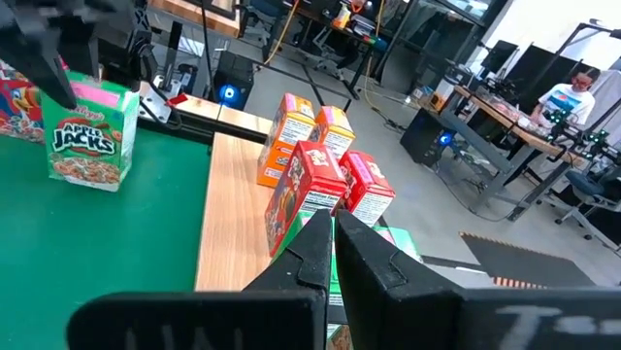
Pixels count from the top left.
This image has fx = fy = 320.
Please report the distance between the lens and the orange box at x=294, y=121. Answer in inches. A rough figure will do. Maybe 16 inches.
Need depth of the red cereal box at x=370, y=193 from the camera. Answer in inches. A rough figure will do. 13 inches or so.
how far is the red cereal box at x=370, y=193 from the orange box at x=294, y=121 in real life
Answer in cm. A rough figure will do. About 14 centimeters apart.
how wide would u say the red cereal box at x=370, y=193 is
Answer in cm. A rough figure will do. Close to 5 centimeters.
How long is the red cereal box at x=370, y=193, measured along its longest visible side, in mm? Maybe 82 millimeters.
